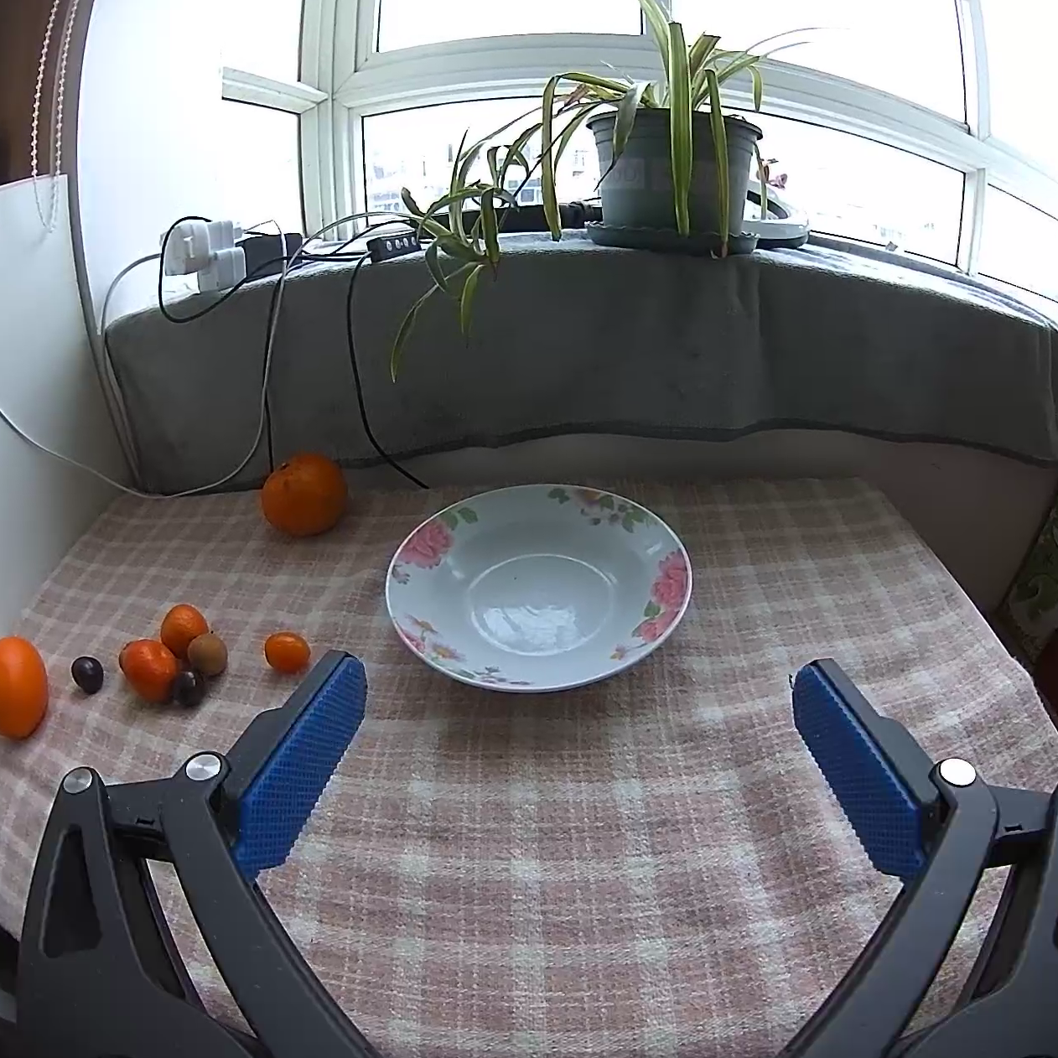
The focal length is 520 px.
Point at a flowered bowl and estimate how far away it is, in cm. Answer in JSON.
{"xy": [541, 586], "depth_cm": 32.9}
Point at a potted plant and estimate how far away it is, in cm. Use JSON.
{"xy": [677, 163], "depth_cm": 29.2}
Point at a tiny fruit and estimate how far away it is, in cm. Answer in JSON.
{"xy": [286, 650], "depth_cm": 26.3}
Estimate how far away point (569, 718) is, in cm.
25.1
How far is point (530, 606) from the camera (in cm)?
31.4
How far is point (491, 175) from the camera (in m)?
0.26
